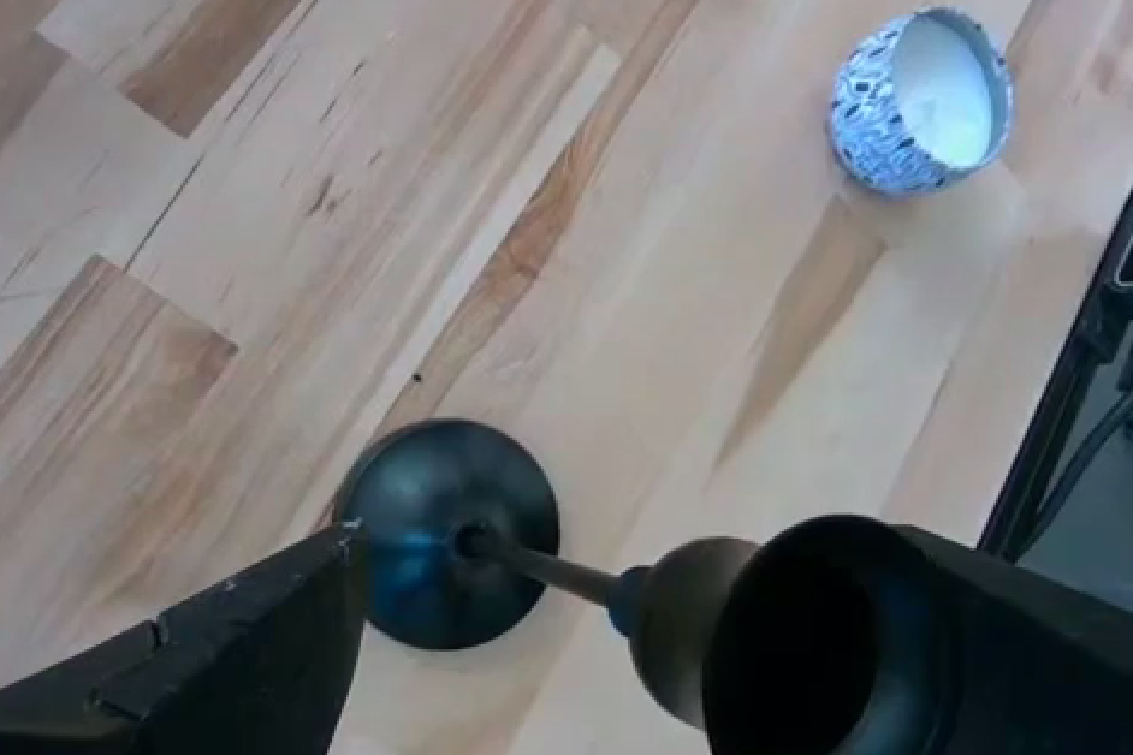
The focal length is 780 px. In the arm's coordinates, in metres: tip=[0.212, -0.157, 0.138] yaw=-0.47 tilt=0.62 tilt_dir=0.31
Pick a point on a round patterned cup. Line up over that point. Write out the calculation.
Round patterned cup: pixel (920, 121)
Going straight down, the gripper lands at: (620, 566)
Error right in the image ~ 0.185 m
Error up in the image ~ 0.143 m
Image right, in the arm's axes = (cos(yaw), sin(yaw)) = (cos(-0.47), sin(-0.47)) = (0.892, -0.453)
Image up, in the arm's axes = (-sin(yaw), cos(yaw)) = (0.453, 0.892)
Move = error right * image right + error up * image up = 0.185 * (0.892, -0.453) + 0.143 * (0.453, 0.892) = (0.230, 0.044) m
New position = tip + move = (0.212, -0.157) + (0.230, 0.044) = (0.442, -0.113) m
Length of the move = sqrt(0.230**2 + 0.044**2) = 0.234 m
Lined up before moving (within 0.02 m)? 0.234 >= 0.02, so no
